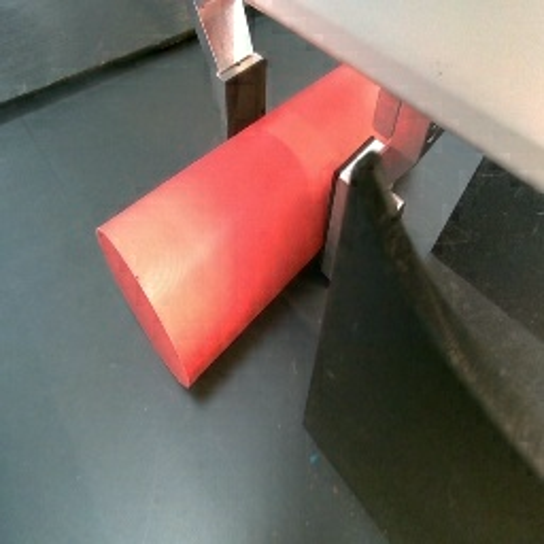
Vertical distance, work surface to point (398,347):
56 millimetres
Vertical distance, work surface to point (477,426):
57 millimetres
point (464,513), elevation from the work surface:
38 millimetres
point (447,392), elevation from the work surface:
57 millimetres
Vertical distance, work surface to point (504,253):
18 millimetres
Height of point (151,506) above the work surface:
0 millimetres
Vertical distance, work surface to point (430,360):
60 millimetres
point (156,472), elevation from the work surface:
0 millimetres
